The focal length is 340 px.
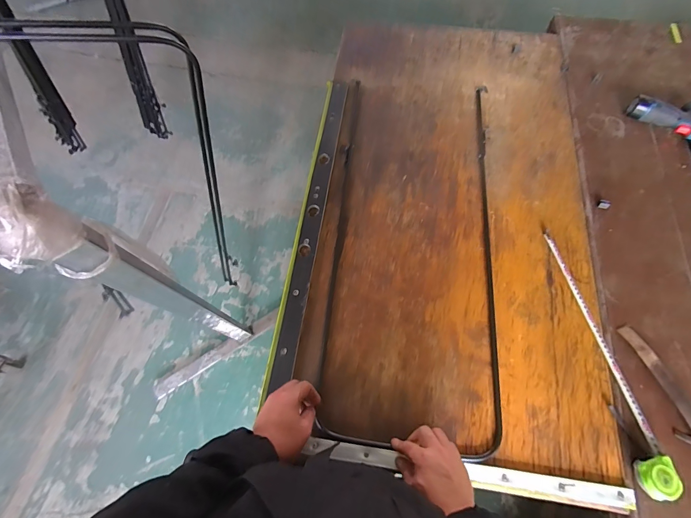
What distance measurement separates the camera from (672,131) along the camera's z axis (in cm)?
87.3

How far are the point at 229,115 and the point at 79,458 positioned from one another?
1.689m

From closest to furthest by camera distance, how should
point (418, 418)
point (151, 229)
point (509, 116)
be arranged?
point (418, 418), point (509, 116), point (151, 229)

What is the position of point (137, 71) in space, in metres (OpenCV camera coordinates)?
(-0.821, -0.737, 1.342)

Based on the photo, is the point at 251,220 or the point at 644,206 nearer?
the point at 644,206

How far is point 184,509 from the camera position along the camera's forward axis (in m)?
0.340

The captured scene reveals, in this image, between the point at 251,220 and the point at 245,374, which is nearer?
the point at 245,374

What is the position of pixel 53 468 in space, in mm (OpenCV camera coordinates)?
(-1067, 765, 1243)

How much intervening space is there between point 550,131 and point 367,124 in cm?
47.3

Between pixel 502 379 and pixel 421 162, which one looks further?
pixel 421 162

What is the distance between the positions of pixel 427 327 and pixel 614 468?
0.382 meters

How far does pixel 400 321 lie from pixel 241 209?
121.9 cm

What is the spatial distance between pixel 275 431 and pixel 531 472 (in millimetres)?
447

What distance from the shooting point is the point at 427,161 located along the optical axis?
85.1 centimetres

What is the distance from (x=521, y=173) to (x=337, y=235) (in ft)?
1.574

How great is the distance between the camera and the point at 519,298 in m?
0.706

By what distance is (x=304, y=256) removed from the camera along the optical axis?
2.440ft

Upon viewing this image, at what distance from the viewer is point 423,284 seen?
2.369ft

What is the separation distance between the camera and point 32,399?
1.352 meters

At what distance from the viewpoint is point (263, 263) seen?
1.566m

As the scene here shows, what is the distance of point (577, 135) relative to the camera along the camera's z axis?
2.864ft

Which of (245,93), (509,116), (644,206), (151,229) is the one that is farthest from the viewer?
(245,93)

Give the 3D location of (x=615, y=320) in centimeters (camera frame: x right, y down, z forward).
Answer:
(53.7, 12.3, 67.8)
